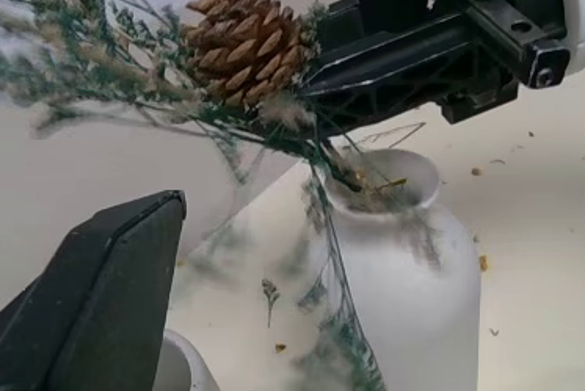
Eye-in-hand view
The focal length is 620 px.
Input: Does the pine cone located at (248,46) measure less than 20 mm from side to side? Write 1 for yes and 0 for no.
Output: 0
